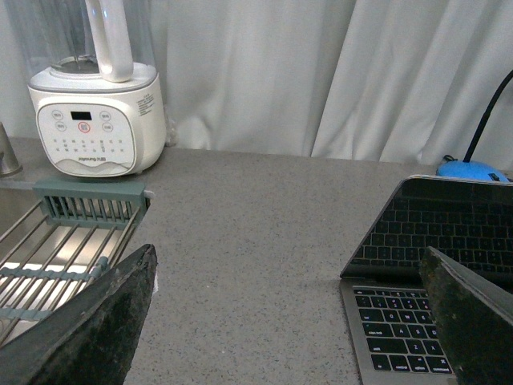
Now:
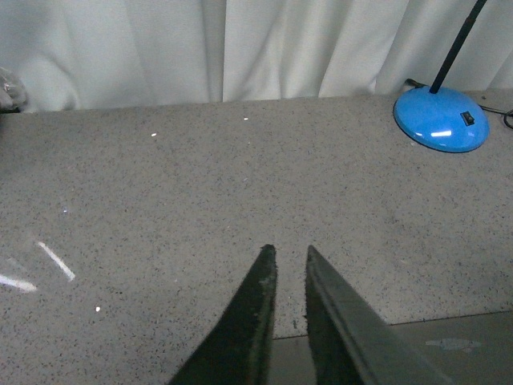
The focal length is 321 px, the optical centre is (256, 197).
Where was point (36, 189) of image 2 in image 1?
[191, 185]
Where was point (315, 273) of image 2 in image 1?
on the gripper
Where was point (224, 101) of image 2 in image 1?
[313, 156]
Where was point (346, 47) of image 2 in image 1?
[402, 126]
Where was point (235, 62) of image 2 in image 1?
[326, 128]
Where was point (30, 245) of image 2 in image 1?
[191, 211]
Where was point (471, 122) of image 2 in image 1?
[497, 179]
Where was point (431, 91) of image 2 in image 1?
[464, 161]
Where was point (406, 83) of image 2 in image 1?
[444, 159]
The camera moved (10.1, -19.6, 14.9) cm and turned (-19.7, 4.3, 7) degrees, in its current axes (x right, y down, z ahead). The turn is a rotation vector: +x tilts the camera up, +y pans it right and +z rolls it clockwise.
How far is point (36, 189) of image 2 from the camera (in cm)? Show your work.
Match in image 1: (191, 185)
Lens distortion: small
With the camera's turn undone = (191, 185) rotated by (19.7, -4.3, -7) degrees = (151, 78)
Shift in x = 151 - 36 = 115 px
Pixels from centre = 151 - 256 = -105 px
Depth = (focal length · move right - pixels from centre · move ahead) / shift = (321 · 10.1 - (-105) · 14.9) / 115 = (3242.1 - (-1564.5)) / 115 = 4806.6 / 115 = 41.8 cm
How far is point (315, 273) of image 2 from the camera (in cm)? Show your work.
Match in image 1: it moves with the camera, so can't triangulate
Estimated depth ≈ 8.4 cm
